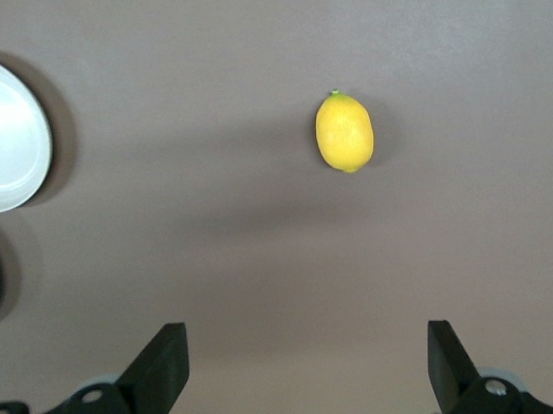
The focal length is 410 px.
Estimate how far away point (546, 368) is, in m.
0.538
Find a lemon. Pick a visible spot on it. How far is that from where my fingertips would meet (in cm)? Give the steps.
Where the fingertips would meet: at (308, 326), depth ≈ 16.4 cm
Lemon: at (344, 120), depth ≈ 42.7 cm
Forward = object depth − fingertip depth = 42.7 − 16.4 = 26.3 cm
Right of the fingertips ≈ 2.0 cm
Down from the fingertips ≈ -11.9 cm
Total distance = √(forward² + right² + down²) = √(26.3² + 2.0² + (-11.9)²) = 28.9 cm
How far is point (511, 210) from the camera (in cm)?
49.2
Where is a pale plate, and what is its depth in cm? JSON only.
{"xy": [21, 126], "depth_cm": 48.9}
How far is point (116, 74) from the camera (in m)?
0.481
